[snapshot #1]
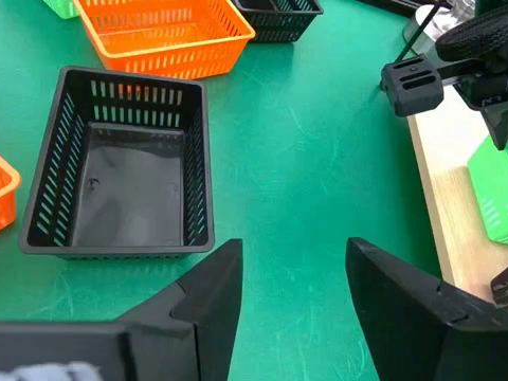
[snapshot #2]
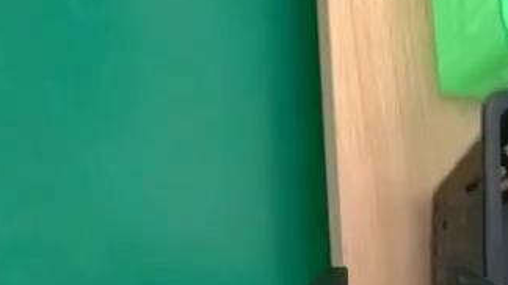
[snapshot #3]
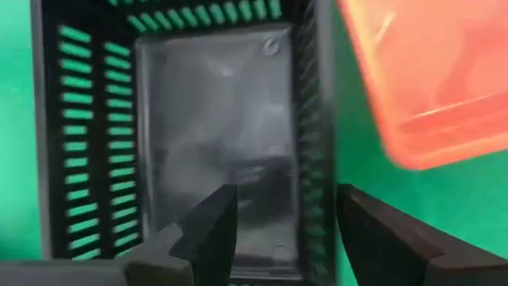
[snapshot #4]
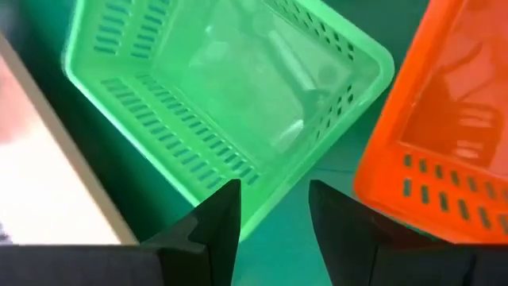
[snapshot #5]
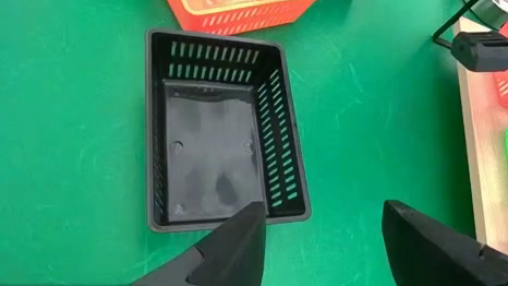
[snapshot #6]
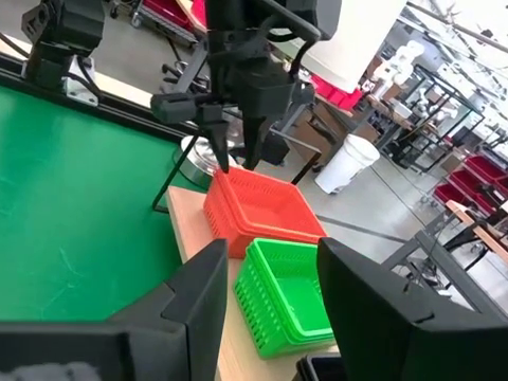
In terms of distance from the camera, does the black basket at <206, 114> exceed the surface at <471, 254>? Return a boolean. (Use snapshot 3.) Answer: true
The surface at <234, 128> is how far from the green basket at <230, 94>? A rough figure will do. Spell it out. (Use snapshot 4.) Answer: twenty-four millimetres
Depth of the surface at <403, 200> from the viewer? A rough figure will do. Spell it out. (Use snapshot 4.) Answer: one hundred one millimetres
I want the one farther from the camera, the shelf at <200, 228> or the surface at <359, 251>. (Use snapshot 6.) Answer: the surface at <359, 251>
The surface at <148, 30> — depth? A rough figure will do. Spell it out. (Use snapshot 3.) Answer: one hundred sixty-three millimetres
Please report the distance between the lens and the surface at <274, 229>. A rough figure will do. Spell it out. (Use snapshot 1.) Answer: two hundred ninety-eight millimetres
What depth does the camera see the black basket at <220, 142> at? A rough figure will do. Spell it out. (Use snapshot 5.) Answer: three hundred twelve millimetres
